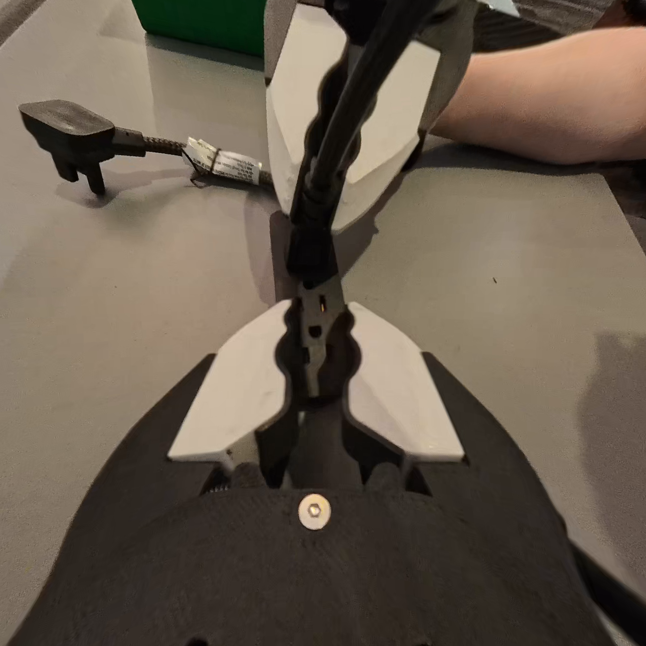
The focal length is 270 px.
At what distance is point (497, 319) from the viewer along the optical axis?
19.7 cm

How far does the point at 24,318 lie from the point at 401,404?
7.80 inches

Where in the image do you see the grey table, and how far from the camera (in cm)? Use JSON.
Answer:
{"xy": [140, 314], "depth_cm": 15.8}

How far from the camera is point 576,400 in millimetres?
181

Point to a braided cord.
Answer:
[164,145]

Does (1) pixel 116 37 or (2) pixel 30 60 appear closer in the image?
(2) pixel 30 60

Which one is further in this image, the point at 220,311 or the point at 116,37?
the point at 116,37

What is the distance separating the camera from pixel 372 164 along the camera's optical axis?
116mm

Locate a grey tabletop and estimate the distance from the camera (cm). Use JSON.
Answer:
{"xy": [489, 279], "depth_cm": 21.0}

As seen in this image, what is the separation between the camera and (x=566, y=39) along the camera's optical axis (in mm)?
222

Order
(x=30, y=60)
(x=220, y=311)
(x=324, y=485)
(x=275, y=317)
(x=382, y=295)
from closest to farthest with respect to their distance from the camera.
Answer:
(x=275, y=317) → (x=324, y=485) → (x=220, y=311) → (x=382, y=295) → (x=30, y=60)

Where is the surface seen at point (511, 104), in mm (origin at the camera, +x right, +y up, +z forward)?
(159, 184, 229)

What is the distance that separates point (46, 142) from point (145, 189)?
0.050 m

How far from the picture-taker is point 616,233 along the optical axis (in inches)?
10.09

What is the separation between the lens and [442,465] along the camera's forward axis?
0.061 m

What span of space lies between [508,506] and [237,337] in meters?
0.090

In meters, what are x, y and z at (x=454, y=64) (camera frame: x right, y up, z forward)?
(0.059, 0.116, 0.122)

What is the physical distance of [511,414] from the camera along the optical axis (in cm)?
16.9

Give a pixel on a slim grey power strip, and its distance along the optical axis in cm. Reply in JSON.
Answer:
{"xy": [320, 328], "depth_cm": 13.8}

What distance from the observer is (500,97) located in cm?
22.6

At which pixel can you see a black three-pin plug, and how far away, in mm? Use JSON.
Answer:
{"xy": [68, 134], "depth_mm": 145}

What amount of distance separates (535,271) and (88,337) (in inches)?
12.37
